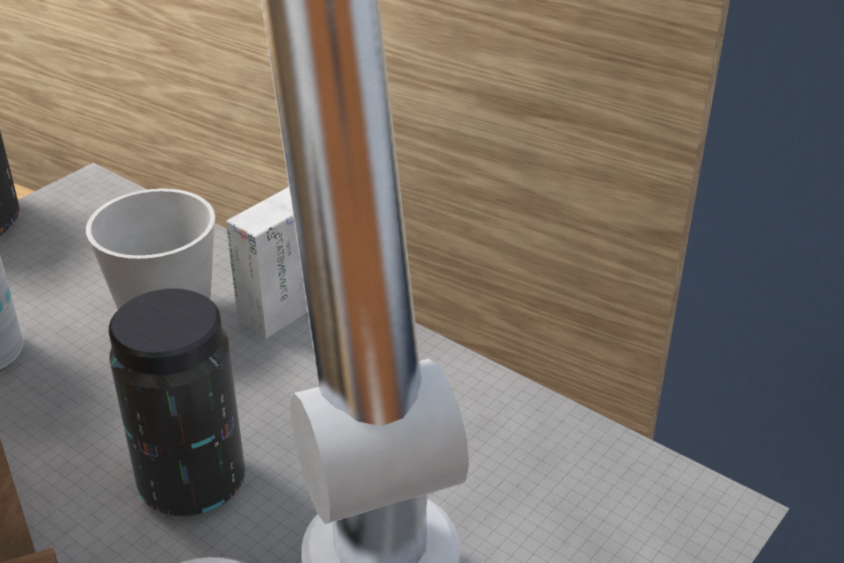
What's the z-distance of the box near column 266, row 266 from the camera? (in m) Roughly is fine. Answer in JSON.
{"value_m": 0.72}
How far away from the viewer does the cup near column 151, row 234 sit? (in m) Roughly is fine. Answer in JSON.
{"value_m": 0.76}
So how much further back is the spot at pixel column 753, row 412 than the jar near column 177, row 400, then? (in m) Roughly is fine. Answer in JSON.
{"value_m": 1.47}
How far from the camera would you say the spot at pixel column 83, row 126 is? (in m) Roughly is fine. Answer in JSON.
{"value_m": 1.27}
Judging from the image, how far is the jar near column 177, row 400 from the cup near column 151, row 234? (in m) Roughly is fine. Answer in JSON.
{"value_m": 0.22}
